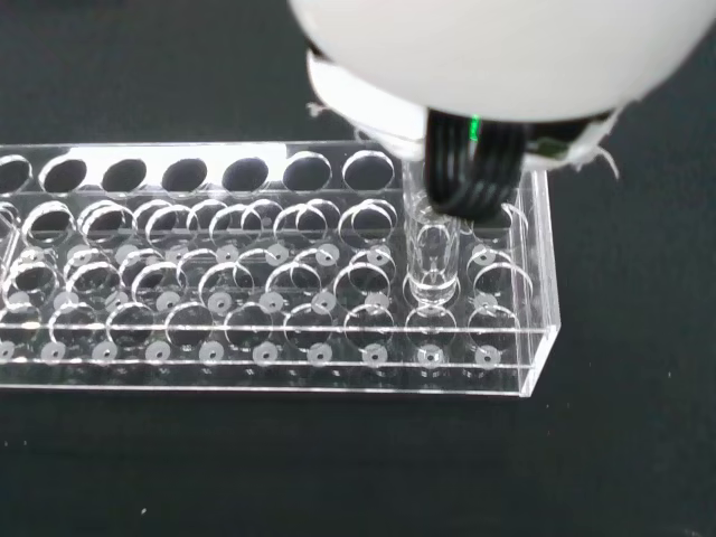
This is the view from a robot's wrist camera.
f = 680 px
How far would I have to move to get from the surface at 1,417 to the surface at 224,399 in a straight line? Use centimetres. No need to be exact. They're about 10 cm apart.
Nearer to camera: the surface at 181,237, or the surface at 395,462? I'd say the surface at 395,462.
Is it the surface at 49,112 or the surface at 312,225 that's closer to the camera? The surface at 312,225 sits closer.
